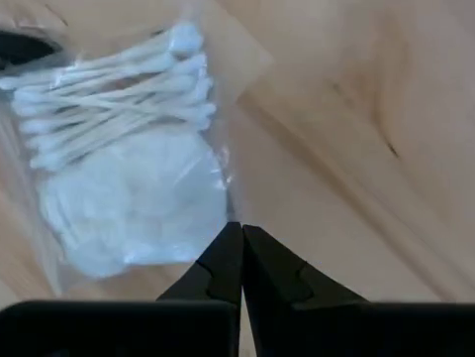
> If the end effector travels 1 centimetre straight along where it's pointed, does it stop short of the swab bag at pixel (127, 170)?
Yes
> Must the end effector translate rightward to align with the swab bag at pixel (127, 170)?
No
